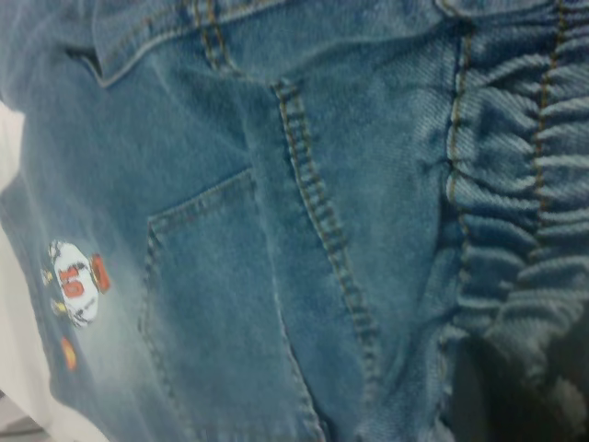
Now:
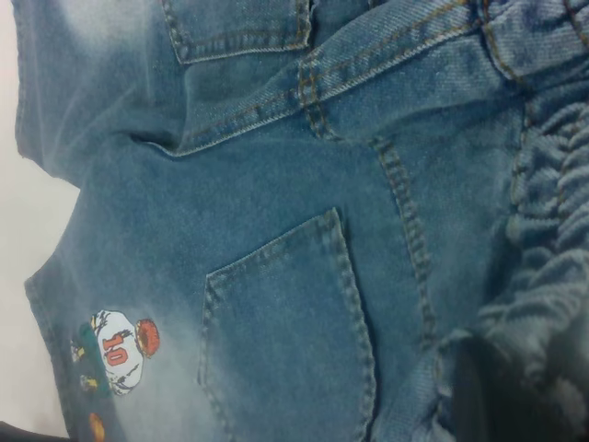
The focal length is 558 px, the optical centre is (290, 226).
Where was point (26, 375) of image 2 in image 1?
[20, 328]
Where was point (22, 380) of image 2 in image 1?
[18, 334]
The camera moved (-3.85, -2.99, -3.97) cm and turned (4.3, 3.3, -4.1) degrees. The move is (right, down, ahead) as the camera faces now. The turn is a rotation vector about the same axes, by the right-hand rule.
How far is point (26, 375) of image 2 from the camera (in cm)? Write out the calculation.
Match in image 1: (20, 328)
Lens distortion: small
Corrected for the turn = (20, 328) rotated by (-4.3, -3.3, 4.1) degrees = (-34, 354)
Parallax in x = -34 - 26 = -60 px
Pixels from centre = -34 - 290 = -324 px
Depth = (focal length * move right - pixels from centre * move ahead) / parallax = (558 * (-3.85) - (-324) * (-3.97)) / (-60) = (-2148.3 - 1286.28) / (-60) = -3434.58 / (-60) = 57.2 cm
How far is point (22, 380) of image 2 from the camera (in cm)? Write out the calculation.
Match in image 1: (18, 334)
Lens distortion: small
Corrected for the turn = (18, 334) rotated by (-4.3, -3.3, 4.1) degrees = (-37, 360)
Parallax in x = -37 - 22 = -59 px
Pixels from centre = -37 - 290 = -327 px
Depth = (focal length * move right - pixels from centre * move ahead) / parallax = (558 * (-3.85) - (-327) * (-3.97)) / (-59) = (-2148.3 - 1298.19) / (-59) = -3446.49 / (-59) = 58.4 cm
